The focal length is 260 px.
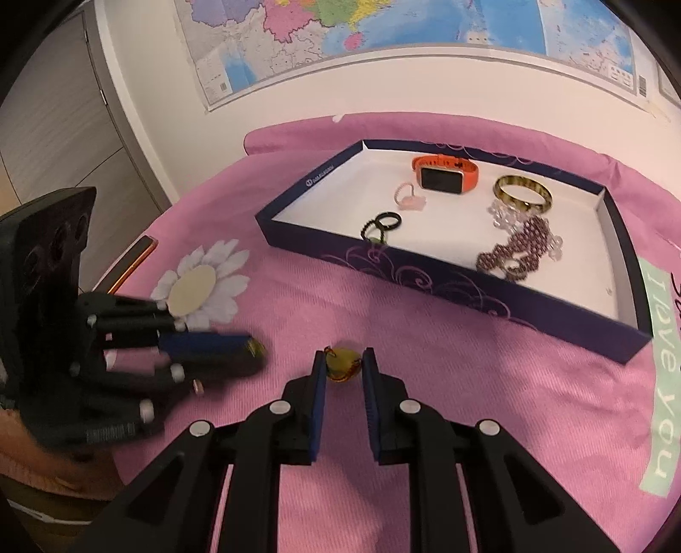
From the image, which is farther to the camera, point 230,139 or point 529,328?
point 230,139

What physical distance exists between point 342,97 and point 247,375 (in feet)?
1.448

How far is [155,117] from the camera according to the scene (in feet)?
2.312

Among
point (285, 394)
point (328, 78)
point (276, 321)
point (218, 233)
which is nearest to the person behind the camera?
point (285, 394)

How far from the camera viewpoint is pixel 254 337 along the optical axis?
163 millimetres

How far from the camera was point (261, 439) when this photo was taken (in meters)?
0.063

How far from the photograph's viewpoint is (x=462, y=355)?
0.124 metres

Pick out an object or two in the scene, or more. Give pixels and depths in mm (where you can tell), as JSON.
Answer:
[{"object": "pink cloth", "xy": [425, 340], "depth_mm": 136}, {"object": "pink ring", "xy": [409, 197]}, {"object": "purple bead string", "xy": [516, 251]}, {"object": "map", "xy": [383, 33]}, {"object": "orange watch", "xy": [445, 172], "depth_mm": 206}, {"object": "gold bangle", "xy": [522, 194]}]

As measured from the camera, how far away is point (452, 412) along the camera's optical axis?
107 mm

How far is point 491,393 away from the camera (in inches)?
4.21

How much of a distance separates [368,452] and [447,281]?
98 mm

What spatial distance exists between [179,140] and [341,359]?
108.7 cm

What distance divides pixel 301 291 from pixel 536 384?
0.159m

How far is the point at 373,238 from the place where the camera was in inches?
7.27

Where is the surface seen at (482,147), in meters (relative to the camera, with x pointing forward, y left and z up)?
(0.273, -0.189, 0.198)

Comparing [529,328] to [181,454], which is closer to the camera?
[181,454]

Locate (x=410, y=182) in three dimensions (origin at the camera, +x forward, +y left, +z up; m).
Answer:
(0.246, -0.070, 0.116)

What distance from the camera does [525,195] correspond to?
0.645 feet
